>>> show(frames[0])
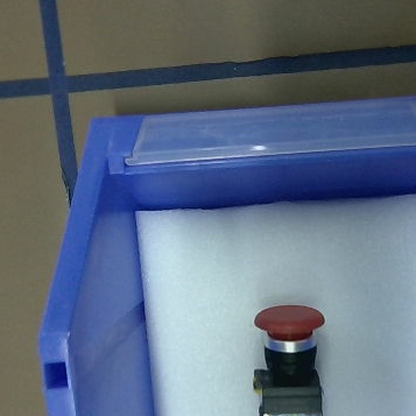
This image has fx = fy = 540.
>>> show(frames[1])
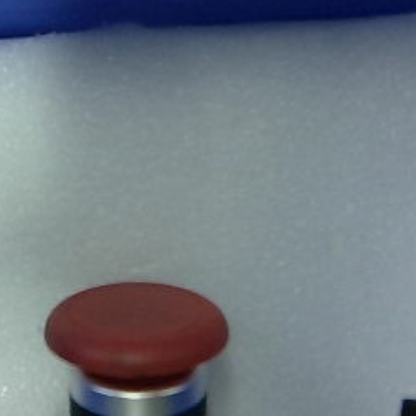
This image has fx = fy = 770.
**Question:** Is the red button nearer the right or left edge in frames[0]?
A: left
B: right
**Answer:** B

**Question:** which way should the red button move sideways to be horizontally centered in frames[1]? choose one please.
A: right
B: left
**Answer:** A

